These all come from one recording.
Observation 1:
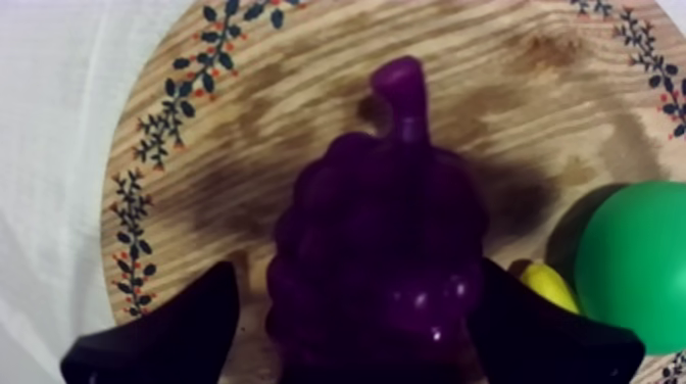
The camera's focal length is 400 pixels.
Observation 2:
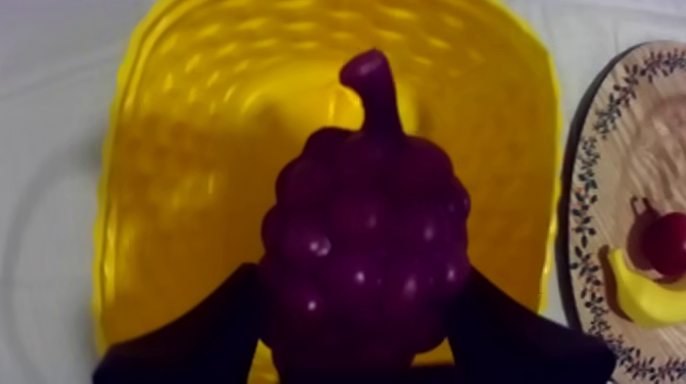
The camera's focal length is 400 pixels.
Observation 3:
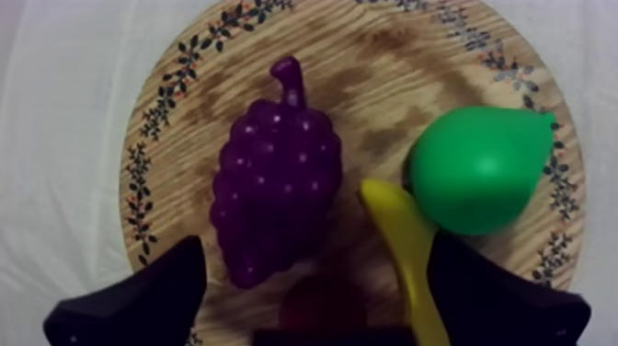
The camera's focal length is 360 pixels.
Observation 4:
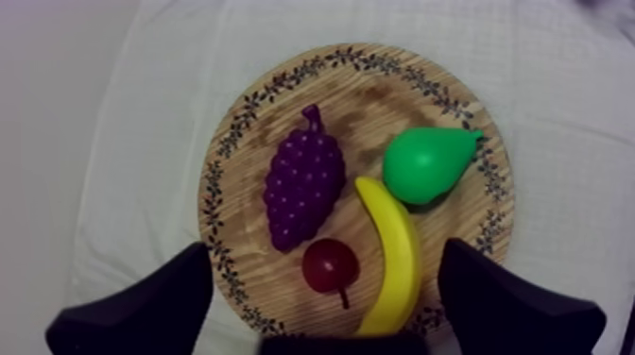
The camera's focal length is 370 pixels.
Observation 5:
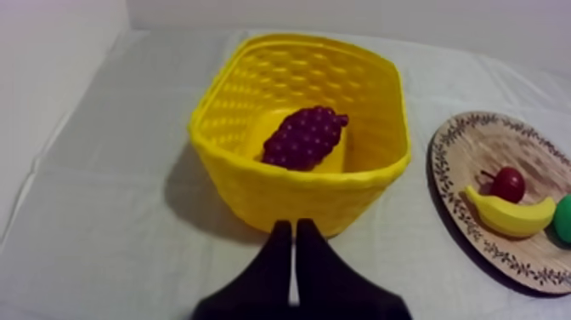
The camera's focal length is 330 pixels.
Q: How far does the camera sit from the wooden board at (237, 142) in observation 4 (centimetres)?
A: 39.9
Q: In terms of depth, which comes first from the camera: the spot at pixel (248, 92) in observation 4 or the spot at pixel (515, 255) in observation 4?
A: spot at pixel (515, 255) in observation 4
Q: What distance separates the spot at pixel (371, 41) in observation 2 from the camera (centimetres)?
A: 22.2
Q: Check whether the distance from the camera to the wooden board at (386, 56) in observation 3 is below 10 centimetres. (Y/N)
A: N
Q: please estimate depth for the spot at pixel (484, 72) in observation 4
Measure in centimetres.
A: 33.3
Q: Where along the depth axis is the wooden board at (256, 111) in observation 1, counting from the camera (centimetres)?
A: 15.7
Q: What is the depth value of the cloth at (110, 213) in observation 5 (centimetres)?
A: 33.4
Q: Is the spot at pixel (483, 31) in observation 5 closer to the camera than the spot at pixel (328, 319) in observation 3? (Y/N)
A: N
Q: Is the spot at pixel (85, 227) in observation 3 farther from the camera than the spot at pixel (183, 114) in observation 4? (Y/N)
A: N
